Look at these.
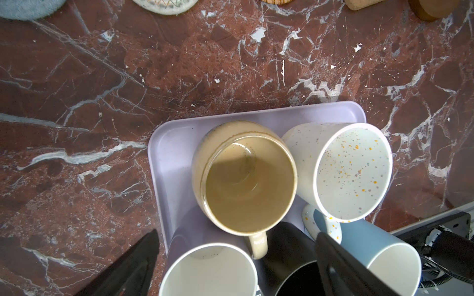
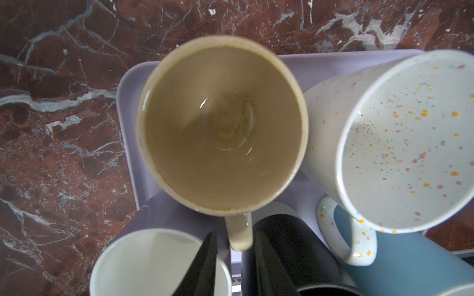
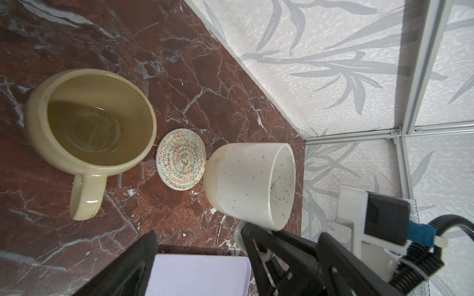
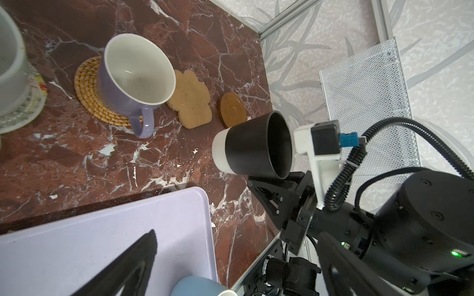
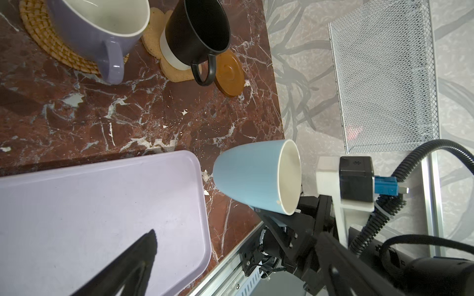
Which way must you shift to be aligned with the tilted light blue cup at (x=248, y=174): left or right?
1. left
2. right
2

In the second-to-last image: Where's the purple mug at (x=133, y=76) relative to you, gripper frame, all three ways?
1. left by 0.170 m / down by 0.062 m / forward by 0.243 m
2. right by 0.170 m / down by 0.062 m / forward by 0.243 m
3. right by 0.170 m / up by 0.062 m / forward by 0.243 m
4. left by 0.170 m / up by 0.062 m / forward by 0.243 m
4

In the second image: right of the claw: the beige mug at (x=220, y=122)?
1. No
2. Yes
1

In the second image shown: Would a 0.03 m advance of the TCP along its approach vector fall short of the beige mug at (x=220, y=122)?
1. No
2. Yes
2

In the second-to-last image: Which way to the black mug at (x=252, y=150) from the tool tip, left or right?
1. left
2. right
2

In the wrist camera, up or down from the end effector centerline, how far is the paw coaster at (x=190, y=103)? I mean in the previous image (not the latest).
up by 0.002 m

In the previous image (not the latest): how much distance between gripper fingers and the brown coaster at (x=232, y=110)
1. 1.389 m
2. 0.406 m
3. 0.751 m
2

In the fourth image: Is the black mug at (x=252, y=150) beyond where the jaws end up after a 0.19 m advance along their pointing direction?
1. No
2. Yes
1

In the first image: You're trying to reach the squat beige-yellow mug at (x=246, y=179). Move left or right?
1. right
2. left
1

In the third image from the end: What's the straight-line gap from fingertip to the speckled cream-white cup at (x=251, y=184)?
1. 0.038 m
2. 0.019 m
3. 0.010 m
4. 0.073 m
4

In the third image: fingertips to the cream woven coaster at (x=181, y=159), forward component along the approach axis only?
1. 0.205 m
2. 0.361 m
1

